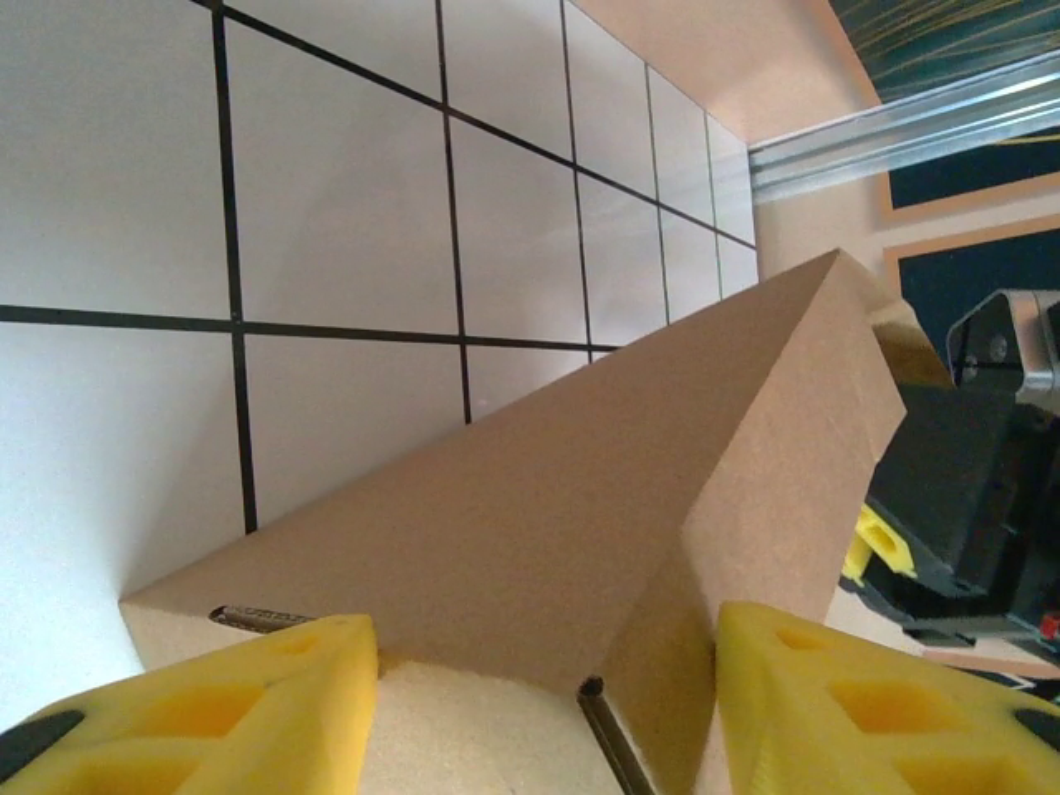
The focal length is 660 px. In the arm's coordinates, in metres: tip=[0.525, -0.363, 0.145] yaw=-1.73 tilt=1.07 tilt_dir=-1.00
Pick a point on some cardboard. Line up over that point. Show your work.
Cardboard: pixel (568, 539)
Where the gripper would land: (536, 639)
Gap right in the image: about 0.012 m
Gap up in the image: about 0.013 m
Image right, in the arm's axes = (cos(yaw), sin(yaw)) = (cos(-1.73), sin(-1.73)) = (-0.159, -0.987)
Image up, in the arm's axes = (-sin(yaw), cos(yaw)) = (0.987, -0.159)
Move = gap right * image right + gap up * image up = 0.012 * (-0.159, -0.987) + 0.013 * (0.987, -0.159) = (0.011, -0.014) m
Goal = tip + move = (0.525, -0.363) + (0.011, -0.014) = (0.536, -0.377) m
Distance to move = sqrt(0.011^2 + (-0.014)^2) = 0.018 m
Lined up already (within 0.02 m)? 0.018 < 0.02, so yes
